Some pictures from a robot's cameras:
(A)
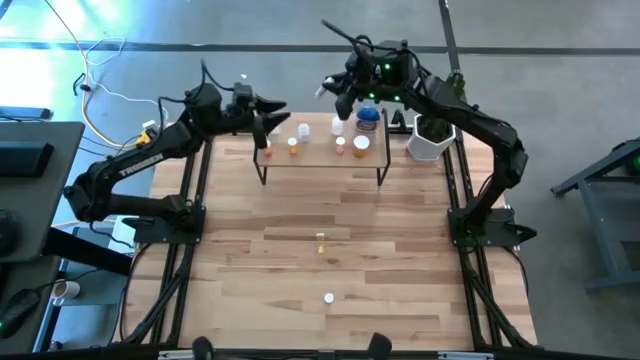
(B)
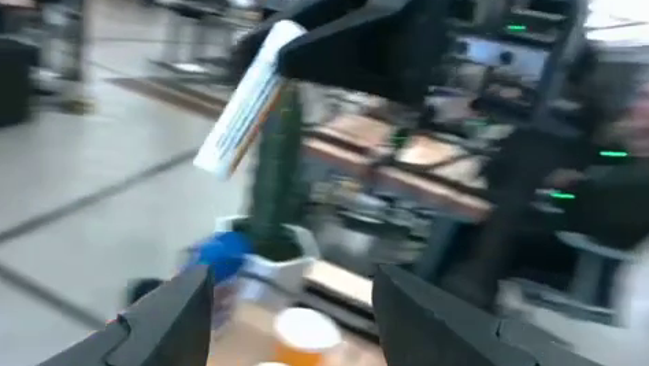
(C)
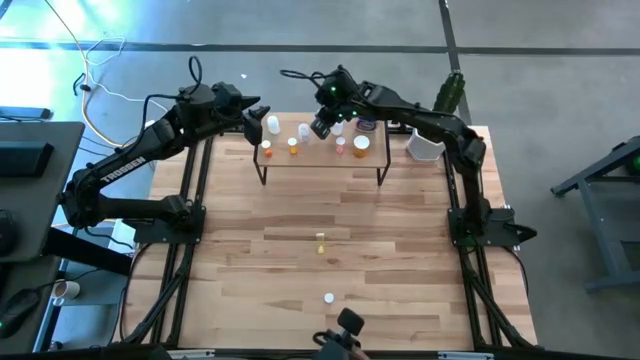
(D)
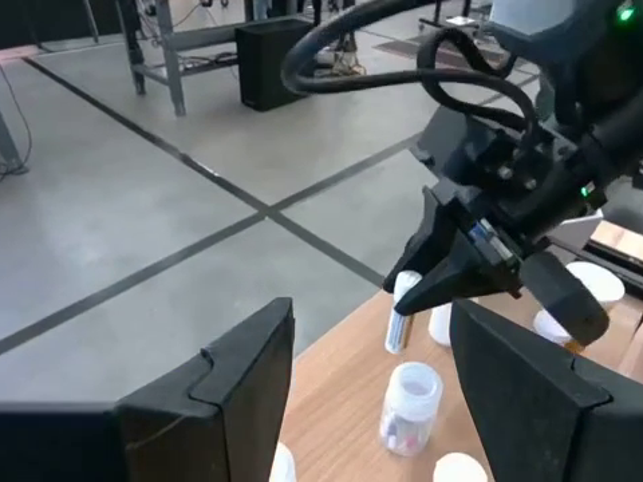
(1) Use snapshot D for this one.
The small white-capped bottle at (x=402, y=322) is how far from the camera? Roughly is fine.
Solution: 31 cm
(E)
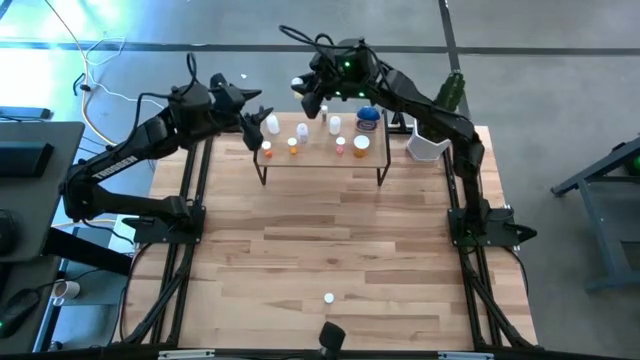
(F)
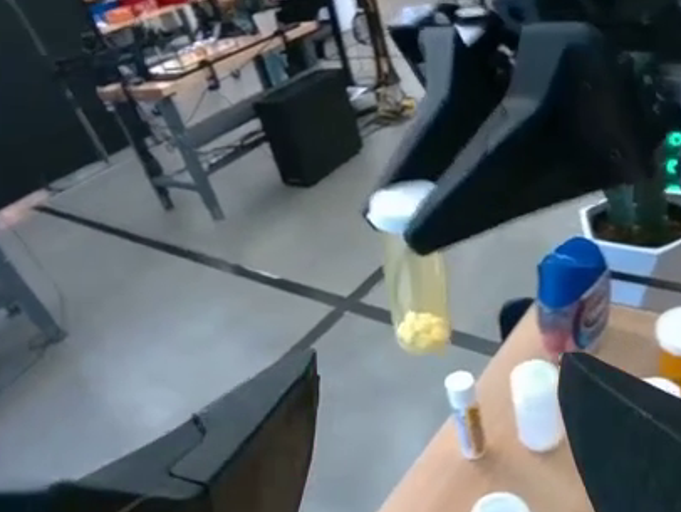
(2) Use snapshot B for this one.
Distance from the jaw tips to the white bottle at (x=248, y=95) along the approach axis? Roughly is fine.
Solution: 9 cm
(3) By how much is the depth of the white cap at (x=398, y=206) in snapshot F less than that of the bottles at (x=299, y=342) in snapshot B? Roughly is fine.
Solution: 14 cm
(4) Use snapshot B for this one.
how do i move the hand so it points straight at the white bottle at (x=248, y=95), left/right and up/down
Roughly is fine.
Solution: left: 2 cm / up: 4 cm
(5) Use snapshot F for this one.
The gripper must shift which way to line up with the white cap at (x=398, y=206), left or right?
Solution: left
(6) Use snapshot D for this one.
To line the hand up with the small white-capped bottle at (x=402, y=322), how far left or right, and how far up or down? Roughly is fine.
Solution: right: 3 cm / down: 10 cm
